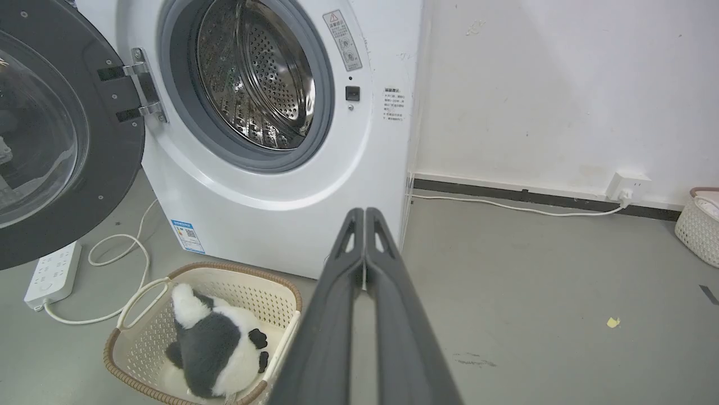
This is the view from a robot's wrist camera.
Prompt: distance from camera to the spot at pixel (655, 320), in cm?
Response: Roughly 59.6 centimetres.

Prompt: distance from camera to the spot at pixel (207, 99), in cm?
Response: Roughly 58.3 centimetres.

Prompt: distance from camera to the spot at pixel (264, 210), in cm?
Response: Roughly 59.1 centimetres.

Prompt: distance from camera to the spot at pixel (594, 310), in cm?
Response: Roughly 63.0 centimetres.

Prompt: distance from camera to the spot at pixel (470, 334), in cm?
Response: Roughly 59.5 centimetres.

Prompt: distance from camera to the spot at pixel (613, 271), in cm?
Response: Roughly 72.1 centimetres.

